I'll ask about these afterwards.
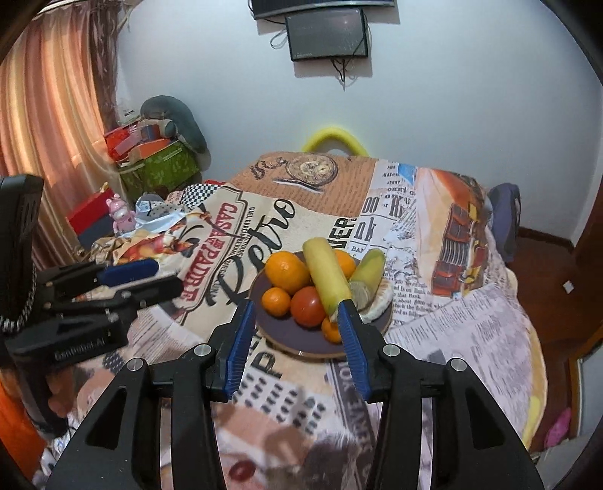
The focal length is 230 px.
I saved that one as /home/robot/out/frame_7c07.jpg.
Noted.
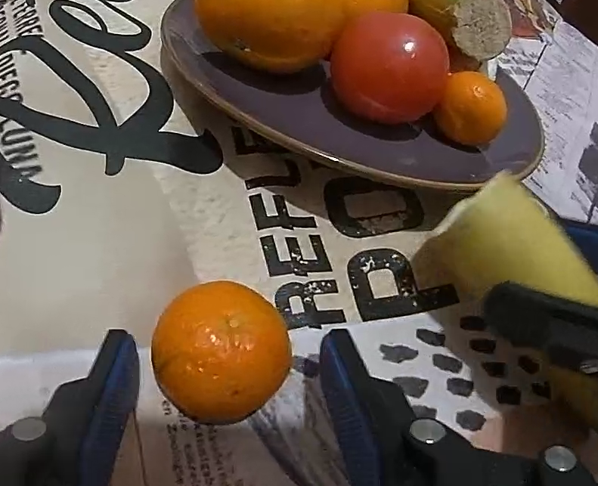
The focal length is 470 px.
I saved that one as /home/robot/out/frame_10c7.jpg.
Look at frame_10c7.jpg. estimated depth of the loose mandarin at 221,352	10.7 cm
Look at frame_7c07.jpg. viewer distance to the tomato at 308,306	26.2 cm
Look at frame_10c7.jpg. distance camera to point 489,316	12.9 cm
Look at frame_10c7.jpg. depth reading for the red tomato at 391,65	16.9 cm
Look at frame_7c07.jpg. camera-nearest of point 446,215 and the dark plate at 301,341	the dark plate at 301,341
